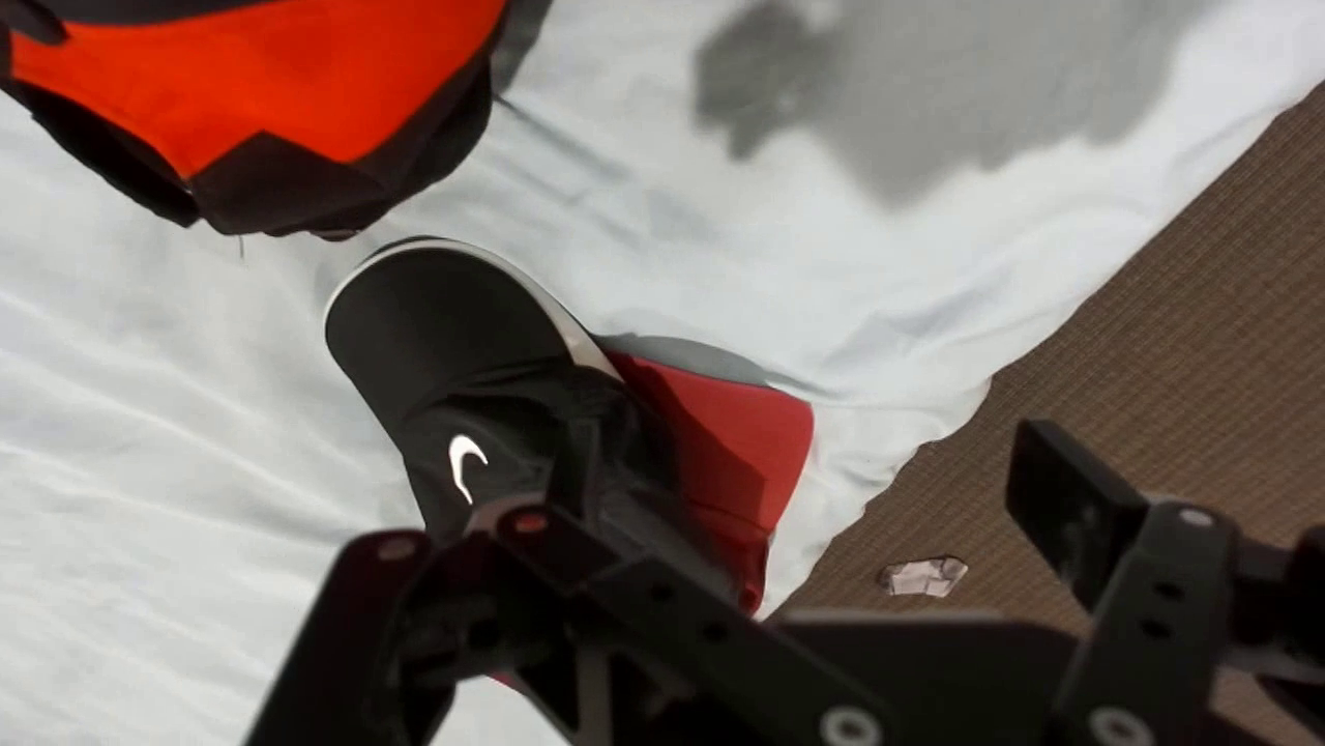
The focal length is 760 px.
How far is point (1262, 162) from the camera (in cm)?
108.4
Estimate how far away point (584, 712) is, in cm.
10.0
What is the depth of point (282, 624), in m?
0.506
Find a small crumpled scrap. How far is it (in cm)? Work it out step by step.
Position in the image: (924, 577)
Endpoints: (881, 587), (966, 572)
Size in pixels = √((966 − 881)² + (587 − 572)²) = 86 px
True size ≈ 17.1 cm
Depth = focal length × true size / size in pixels = 760 × 17.1 / 86 = 151.1 cm
